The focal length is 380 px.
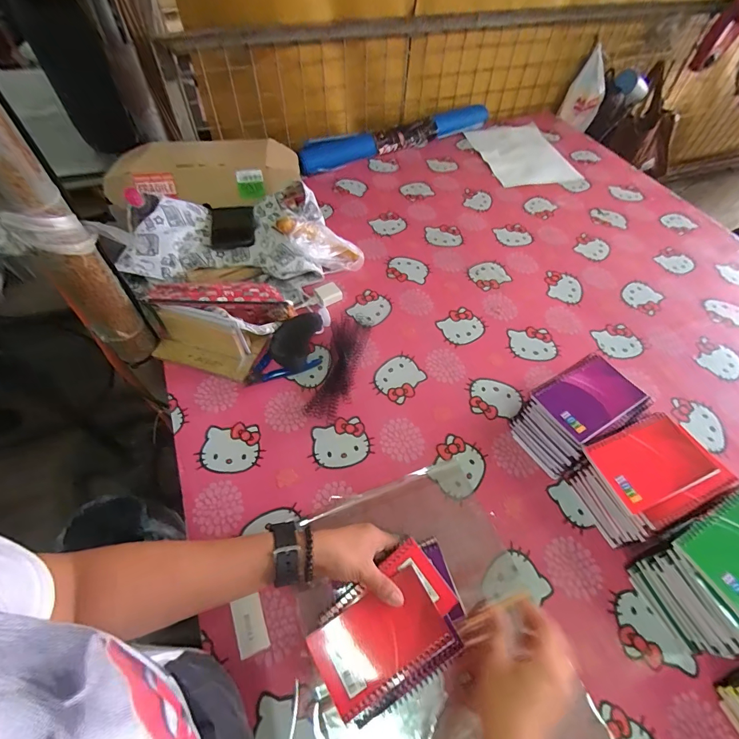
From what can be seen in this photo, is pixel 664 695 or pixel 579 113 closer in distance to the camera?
pixel 664 695

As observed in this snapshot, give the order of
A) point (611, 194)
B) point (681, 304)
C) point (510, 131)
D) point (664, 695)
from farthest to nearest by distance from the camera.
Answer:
point (510, 131) → point (611, 194) → point (681, 304) → point (664, 695)

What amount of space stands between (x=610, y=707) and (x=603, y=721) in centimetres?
1.5

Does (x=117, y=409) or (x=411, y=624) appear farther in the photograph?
(x=117, y=409)

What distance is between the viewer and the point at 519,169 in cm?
97.8

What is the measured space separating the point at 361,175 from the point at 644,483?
35.48 inches

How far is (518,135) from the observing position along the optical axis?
3.532ft

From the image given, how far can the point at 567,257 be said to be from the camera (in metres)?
0.779

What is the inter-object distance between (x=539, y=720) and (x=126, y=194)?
2.788 feet

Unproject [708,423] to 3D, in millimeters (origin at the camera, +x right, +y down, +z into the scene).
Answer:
(516, 82, 570)

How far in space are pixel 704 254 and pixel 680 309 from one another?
21.2 centimetres

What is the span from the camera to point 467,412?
570mm

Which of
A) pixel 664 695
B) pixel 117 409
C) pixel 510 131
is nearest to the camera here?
pixel 664 695

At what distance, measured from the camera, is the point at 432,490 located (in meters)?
0.499

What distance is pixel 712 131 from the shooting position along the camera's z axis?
1.588 meters

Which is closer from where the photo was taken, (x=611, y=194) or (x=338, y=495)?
(x=338, y=495)

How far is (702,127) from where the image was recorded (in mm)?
1536

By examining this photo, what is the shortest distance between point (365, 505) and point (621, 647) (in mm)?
318

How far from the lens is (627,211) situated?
890 millimetres

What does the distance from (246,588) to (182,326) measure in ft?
1.282

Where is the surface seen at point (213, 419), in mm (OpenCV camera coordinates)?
(-228, 73, 550)

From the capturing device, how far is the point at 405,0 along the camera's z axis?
1.011m

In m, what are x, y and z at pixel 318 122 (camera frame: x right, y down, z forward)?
(-0.140, -0.674, 1.026)
